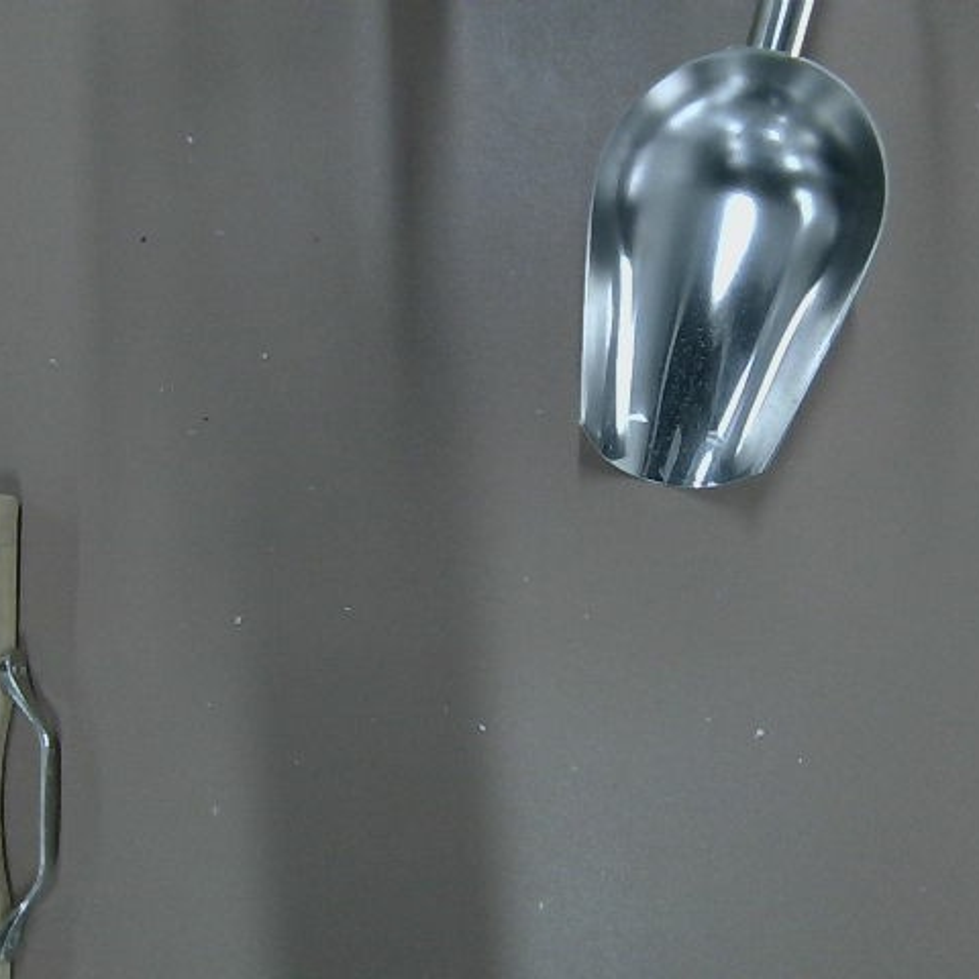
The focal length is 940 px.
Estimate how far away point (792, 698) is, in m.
0.35
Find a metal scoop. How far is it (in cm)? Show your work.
Pixel: (737, 213)
Opposite edges: (591, 229), (871, 254)
Apparent size = √((871 − 591)² + (254 − 229)²) = 281 px
Actual size ≈ 9.3 cm
Depth = focal length × actual size / apparent size = 940 × 9.3 / 281 = 31.1 cm
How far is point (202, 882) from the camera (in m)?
0.36
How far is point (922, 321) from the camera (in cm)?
34.8
